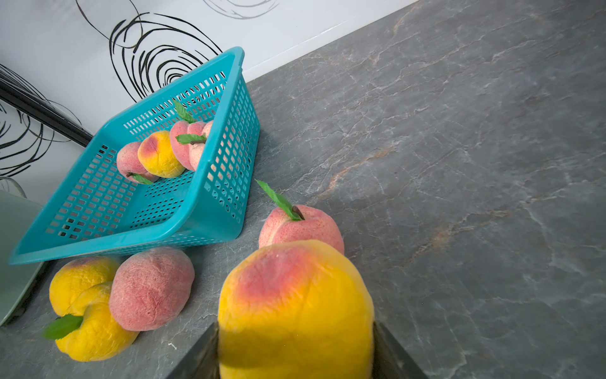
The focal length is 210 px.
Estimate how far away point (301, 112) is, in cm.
33.8
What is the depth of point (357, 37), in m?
0.371
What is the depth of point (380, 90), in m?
0.286
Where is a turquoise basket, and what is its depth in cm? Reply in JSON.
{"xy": [104, 215], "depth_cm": 37.9}
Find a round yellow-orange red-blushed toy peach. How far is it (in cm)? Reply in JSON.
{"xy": [297, 311], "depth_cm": 7.7}
